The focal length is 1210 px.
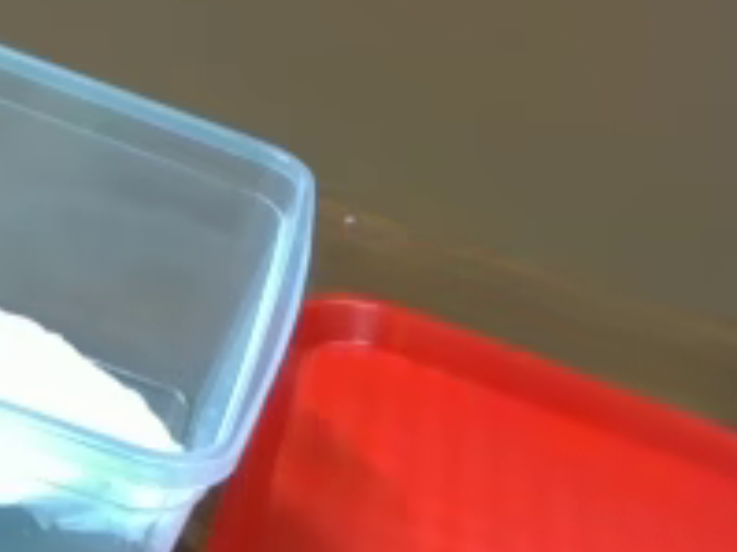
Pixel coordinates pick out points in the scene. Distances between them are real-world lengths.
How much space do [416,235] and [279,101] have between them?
10.1 centimetres

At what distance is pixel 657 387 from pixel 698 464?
0.212ft

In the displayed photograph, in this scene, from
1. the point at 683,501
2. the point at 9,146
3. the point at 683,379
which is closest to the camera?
the point at 9,146

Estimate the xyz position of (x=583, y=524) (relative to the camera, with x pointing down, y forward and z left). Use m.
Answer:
(0.093, 0.450, -0.079)

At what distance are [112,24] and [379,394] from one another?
9.08 inches

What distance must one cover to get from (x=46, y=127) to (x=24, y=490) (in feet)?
0.56

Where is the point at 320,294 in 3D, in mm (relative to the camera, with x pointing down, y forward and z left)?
(9, 535, 22)

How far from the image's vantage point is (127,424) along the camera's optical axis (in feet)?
1.11

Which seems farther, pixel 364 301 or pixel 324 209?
pixel 324 209

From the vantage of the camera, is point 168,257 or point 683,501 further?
point 683,501

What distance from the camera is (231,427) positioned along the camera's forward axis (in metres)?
0.26

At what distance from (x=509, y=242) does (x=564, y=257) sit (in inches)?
1.24

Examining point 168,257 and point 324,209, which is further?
point 324,209

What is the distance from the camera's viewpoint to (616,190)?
2.071ft

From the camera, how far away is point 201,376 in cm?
42.9

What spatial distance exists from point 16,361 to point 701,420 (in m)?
0.31

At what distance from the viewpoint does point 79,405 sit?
1.105 feet

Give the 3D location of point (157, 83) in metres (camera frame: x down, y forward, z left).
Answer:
(-0.094, 0.588, 0.104)

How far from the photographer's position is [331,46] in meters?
0.58

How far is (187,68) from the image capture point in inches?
23.05

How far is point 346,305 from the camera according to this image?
0.50 metres

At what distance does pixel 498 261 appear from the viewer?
25.25 inches

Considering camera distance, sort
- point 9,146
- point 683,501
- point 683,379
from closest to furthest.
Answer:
point 9,146
point 683,501
point 683,379
